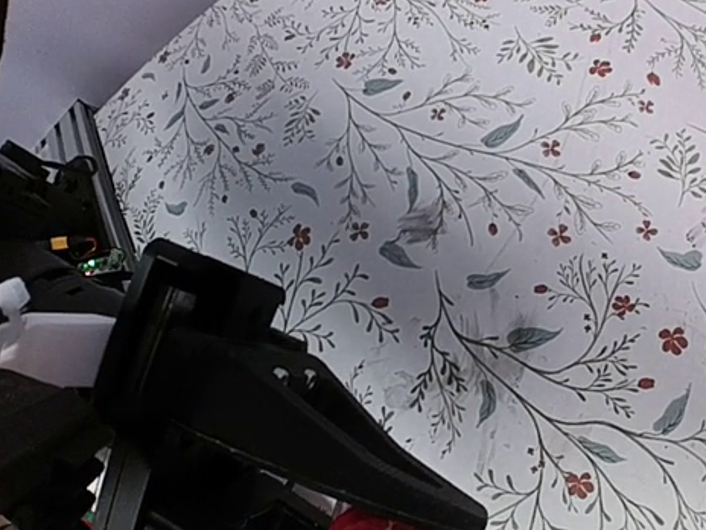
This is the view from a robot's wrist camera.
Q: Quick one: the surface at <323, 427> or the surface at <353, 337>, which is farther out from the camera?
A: My answer is the surface at <353, 337>.
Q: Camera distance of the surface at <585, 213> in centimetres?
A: That's 29.4 cm.
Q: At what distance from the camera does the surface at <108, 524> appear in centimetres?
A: The camera is 11.2 cm from the surface at <108, 524>.
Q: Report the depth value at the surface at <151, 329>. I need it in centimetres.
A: Maybe 12.3 cm.
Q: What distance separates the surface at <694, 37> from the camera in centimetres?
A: It's roughly 30.1 cm from the lens.
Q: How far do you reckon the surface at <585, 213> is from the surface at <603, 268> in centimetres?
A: Somewhere around 3.7 cm.
